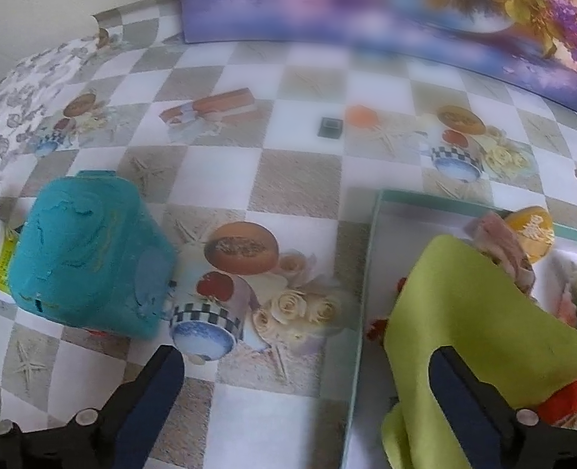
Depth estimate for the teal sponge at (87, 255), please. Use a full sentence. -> Relative to the camera, the teal sponge at (87, 255) sits at a depth of 13.3 centimetres.
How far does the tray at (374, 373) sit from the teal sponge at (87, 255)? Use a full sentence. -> Measured point to point, the teal sponge at (87, 255) and the tray at (374, 373) are 17.2 centimetres apart.
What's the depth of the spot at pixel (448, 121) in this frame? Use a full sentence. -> The camera sees the spot at pixel (448, 121) at a depth of 27.6 centimetres.
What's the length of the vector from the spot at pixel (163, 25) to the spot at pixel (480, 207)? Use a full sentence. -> The actual distance between the spot at pixel (163, 25) and the spot at pixel (480, 207) is close to 45.5 centimetres.
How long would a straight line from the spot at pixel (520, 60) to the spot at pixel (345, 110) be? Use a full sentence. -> The segment joining the spot at pixel (520, 60) and the spot at pixel (345, 110) has a length of 25.3 centimetres.
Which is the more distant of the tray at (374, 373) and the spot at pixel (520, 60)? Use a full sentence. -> Of the tray at (374, 373) and the spot at pixel (520, 60), the camera is farther from the spot at pixel (520, 60).
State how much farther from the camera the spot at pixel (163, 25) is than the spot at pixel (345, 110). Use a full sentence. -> The distance from the camera to the spot at pixel (163, 25) minus the distance to the spot at pixel (345, 110) comes out to 9.0 centimetres.
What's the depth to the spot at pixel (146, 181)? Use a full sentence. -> From the viewpoint of this photo, the spot at pixel (146, 181) is 25.7 centimetres away.
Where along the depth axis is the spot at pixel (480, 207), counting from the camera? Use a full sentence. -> From where the picture was taken, the spot at pixel (480, 207) is about 20.0 centimetres away.
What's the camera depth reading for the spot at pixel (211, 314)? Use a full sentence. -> From the lens, the spot at pixel (211, 314) is about 20.5 centimetres away.
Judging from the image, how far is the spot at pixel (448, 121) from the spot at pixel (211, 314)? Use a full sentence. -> From the spot at pixel (448, 121) to the spot at pixel (211, 314) it is 27.2 centimetres.
